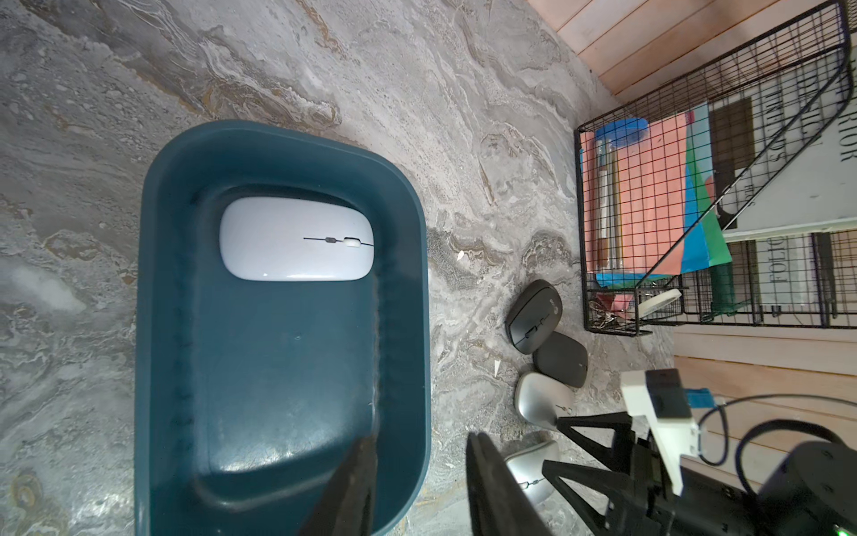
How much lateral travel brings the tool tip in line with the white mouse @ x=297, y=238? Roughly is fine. 9cm to the left
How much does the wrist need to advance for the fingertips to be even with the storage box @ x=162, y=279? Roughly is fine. Approx. 8cm
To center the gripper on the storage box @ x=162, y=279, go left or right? Left
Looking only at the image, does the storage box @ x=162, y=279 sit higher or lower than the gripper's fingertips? Higher
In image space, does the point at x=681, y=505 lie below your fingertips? Yes
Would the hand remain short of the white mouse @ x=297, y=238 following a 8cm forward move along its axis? Yes
